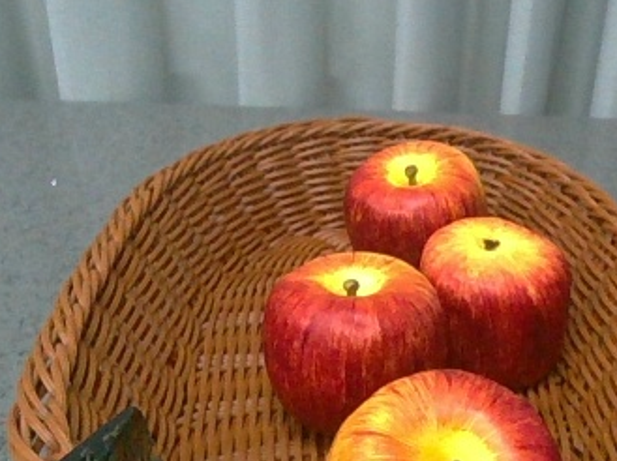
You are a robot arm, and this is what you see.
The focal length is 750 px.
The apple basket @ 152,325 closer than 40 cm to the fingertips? Yes.
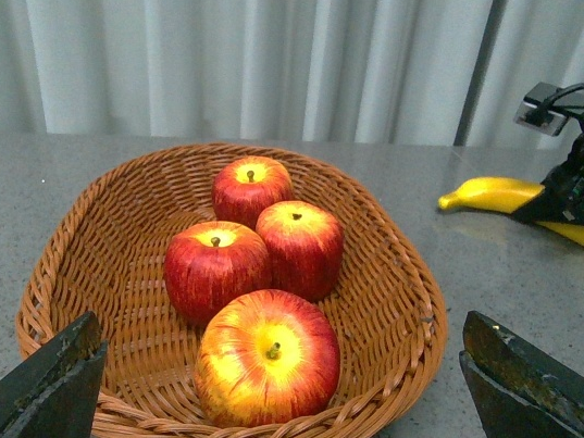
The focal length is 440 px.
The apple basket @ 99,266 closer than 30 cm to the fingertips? Yes.
